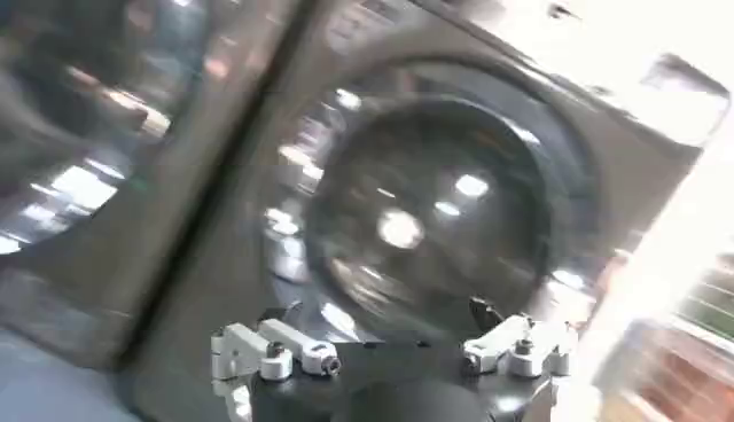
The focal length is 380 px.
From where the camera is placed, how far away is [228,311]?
732mm

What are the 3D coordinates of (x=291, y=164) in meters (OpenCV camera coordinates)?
(-0.150, -0.102, 0.718)

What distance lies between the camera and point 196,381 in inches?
28.64

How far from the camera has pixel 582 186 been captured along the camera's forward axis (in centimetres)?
64.7

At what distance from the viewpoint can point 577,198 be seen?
64.7 centimetres

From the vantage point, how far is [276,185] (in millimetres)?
720

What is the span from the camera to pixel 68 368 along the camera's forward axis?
0.718m

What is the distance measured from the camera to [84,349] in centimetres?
74.0

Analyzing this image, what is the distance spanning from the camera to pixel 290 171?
28.30 inches

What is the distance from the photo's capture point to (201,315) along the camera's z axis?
735 mm
